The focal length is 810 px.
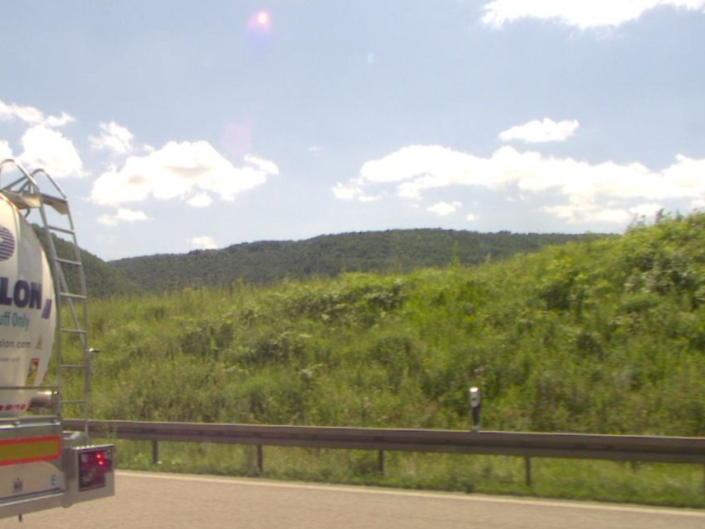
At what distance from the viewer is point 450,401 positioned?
15007 millimetres

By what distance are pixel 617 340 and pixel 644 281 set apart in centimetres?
199

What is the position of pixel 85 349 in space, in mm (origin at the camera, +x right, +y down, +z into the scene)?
(-2308, 694, 6745)

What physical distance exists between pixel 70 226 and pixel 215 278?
53.8ft

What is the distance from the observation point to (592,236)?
1940 cm

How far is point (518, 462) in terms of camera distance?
42.4 ft

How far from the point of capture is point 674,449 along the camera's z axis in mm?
10670

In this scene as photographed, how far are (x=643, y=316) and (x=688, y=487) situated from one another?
209 inches

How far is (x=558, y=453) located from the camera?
11023mm

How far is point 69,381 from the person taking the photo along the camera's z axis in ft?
21.2

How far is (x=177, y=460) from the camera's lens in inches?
519

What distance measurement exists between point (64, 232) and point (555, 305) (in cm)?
1228

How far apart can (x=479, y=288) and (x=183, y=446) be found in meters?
7.38

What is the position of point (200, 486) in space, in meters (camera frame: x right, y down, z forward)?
(-2.10, 2.98, 10.98)

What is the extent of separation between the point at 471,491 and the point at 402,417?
420cm

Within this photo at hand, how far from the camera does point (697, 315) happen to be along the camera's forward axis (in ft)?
51.5

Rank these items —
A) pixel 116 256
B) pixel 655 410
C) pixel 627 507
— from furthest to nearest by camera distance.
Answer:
pixel 655 410 → pixel 627 507 → pixel 116 256

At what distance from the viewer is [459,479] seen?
36.9 ft

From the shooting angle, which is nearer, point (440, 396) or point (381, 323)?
point (440, 396)

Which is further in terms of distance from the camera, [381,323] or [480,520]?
[381,323]

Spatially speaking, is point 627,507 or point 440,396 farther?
point 440,396

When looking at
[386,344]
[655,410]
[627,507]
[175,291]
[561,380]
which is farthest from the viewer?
[175,291]

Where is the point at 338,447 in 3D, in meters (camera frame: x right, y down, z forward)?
(-0.22, 2.61, 12.03)
